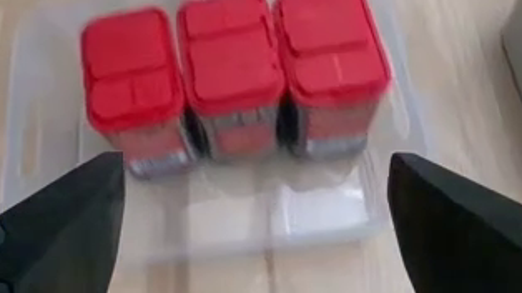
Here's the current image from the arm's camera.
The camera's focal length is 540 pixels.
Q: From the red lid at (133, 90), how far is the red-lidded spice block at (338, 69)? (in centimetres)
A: 9.7 centimetres
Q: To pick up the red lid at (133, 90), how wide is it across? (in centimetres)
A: 4.5 centimetres
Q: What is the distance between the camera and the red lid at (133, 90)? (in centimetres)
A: 25.9 centimetres
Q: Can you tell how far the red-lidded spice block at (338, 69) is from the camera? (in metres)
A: 0.251 metres
